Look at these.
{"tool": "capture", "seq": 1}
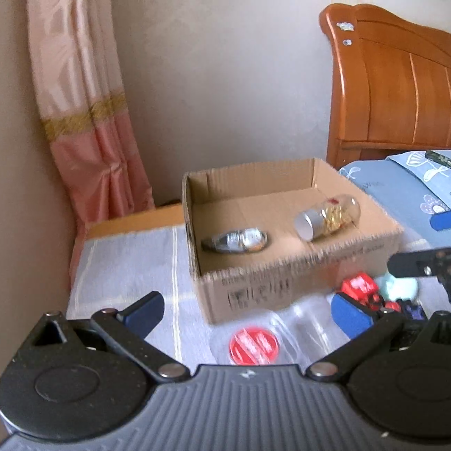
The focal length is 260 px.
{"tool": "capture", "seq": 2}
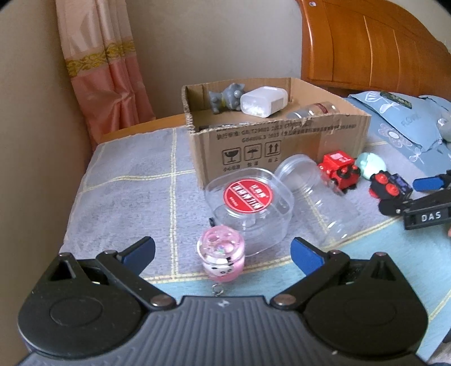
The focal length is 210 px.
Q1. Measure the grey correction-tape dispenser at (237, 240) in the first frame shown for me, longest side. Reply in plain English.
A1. Looks like 9.0 centimetres.

